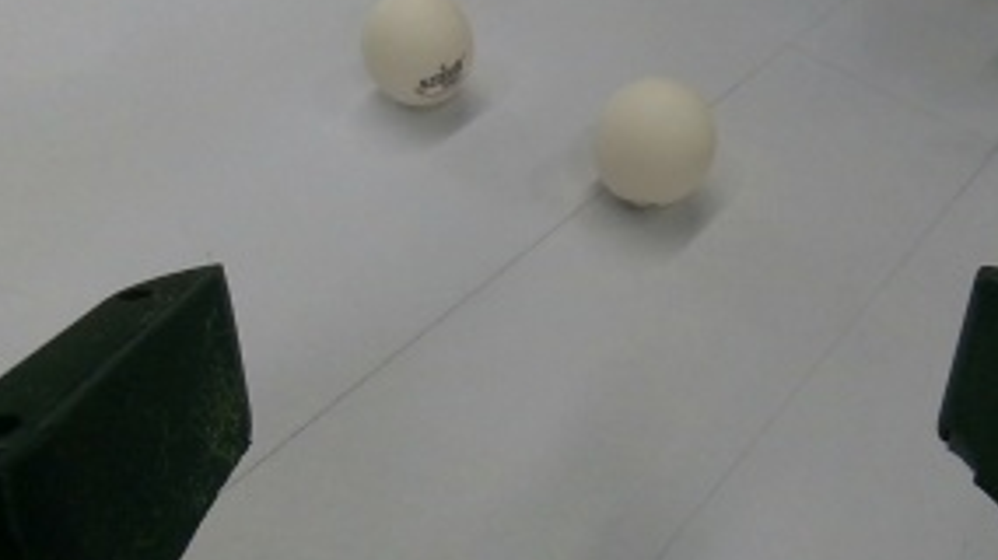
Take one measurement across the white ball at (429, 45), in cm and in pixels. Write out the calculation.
True span ≈ 3.7 cm
Edge pixels: (362, 45), (470, 45)
Apparent span = 470 − 362 = 108 px
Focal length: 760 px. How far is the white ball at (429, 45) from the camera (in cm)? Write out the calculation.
Depth = focal length × true span / apparent span = 760 × 3.7 / 108 = 26.0 cm
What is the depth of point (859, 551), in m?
0.186
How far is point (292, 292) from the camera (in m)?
0.227
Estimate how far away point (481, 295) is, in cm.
23.0
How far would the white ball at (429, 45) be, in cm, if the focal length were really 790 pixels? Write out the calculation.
Depth = focal length × true span / apparent span = 790 × 3.7 / 108 = 27.1 cm
